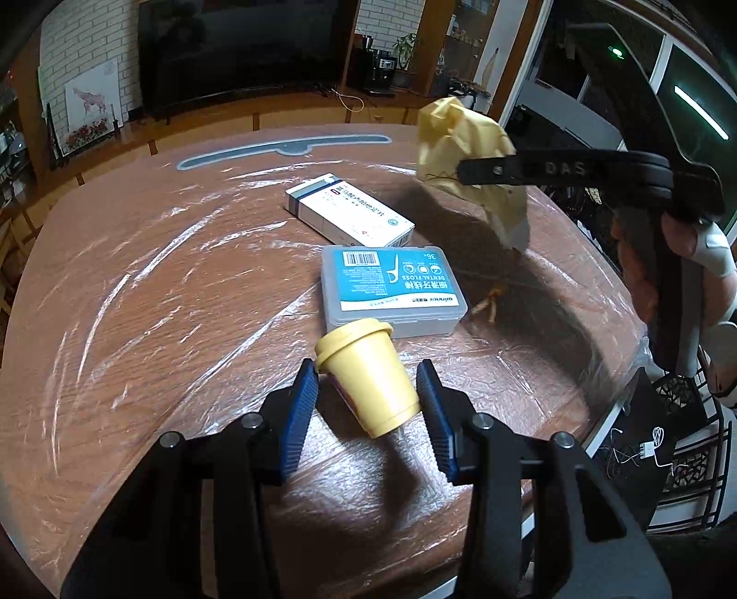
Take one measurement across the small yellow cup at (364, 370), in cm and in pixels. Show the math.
Real size ≈ 4.2 cm
Opposite edges: (343, 325), (393, 430)
Size in the image = √((393 − 343)² + (430 − 325)²) = 116 px
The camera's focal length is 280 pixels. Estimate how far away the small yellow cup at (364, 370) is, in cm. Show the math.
Depth = focal length × real size ÷ size in the image = 280 × 4.2 ÷ 116 = 10.1 cm
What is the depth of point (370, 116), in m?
1.522
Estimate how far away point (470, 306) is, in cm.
18.7
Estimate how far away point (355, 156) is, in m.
0.285
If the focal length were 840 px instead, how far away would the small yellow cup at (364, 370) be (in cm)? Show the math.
Depth = focal length × real size ÷ size in the image = 840 × 4.2 ÷ 116 = 30.4 cm
